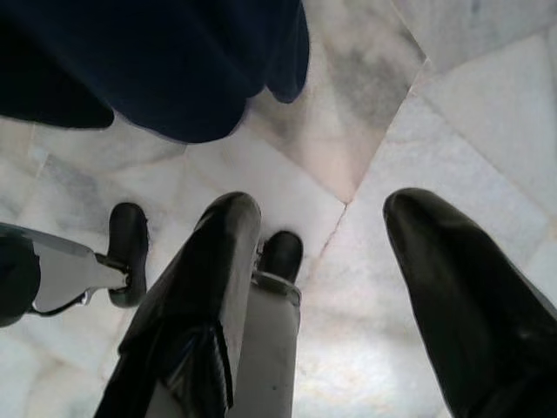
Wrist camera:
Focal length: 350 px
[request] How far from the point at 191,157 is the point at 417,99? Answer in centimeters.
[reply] 40.3 centimeters
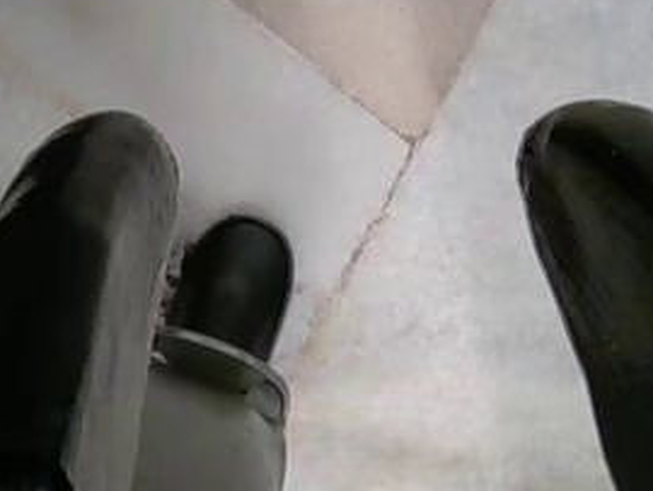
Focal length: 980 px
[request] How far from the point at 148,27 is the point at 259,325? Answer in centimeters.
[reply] 19.9 centimeters
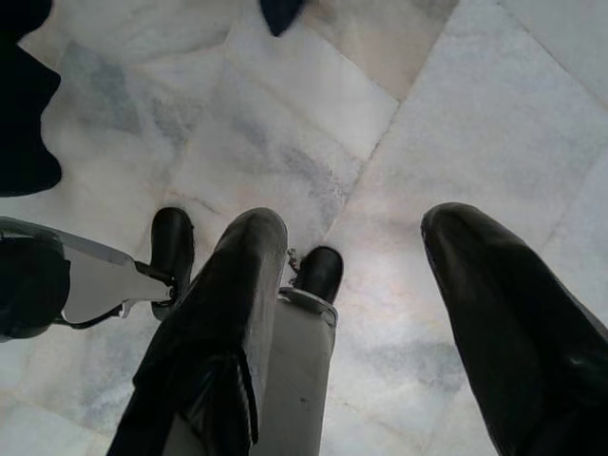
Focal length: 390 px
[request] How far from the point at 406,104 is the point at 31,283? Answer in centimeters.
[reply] 54.8 centimeters
